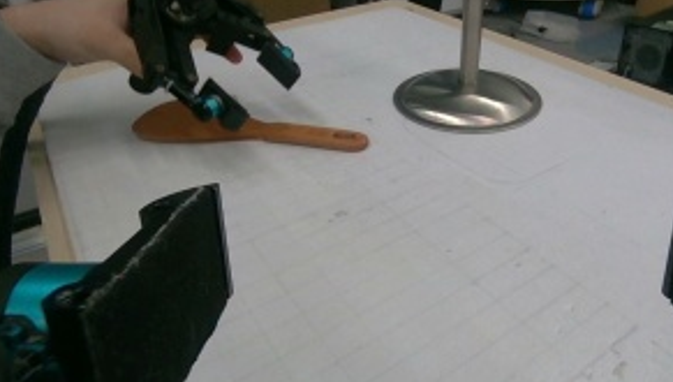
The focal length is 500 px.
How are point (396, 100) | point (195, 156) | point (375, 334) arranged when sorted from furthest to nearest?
point (396, 100)
point (195, 156)
point (375, 334)

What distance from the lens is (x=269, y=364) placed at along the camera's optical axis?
0.858 ft

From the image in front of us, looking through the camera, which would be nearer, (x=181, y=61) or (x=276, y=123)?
(x=181, y=61)

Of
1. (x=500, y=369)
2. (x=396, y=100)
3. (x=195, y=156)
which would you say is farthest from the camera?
(x=396, y=100)

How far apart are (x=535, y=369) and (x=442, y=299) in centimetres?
6.3

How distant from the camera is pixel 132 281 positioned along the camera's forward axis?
0.068 meters

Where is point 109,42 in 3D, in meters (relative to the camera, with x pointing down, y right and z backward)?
(-0.110, -0.166, -0.392)

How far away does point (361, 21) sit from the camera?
737 mm

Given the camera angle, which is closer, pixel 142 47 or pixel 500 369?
pixel 500 369

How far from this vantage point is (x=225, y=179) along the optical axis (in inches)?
16.27

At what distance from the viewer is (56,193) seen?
0.419m

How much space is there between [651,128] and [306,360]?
367mm

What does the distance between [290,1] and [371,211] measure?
197.6 centimetres

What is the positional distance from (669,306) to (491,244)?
0.107 metres

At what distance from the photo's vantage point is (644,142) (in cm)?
40.4

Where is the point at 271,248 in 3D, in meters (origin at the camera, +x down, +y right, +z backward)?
(0.038, -0.041, -0.336)

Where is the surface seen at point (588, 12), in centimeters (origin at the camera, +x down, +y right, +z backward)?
(-101.9, 144.1, -271.5)

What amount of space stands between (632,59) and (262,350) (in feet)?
5.716

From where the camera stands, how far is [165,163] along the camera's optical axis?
443 mm

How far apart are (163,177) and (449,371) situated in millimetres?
283

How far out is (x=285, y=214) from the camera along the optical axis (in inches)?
14.43

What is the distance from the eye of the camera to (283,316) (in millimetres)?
288
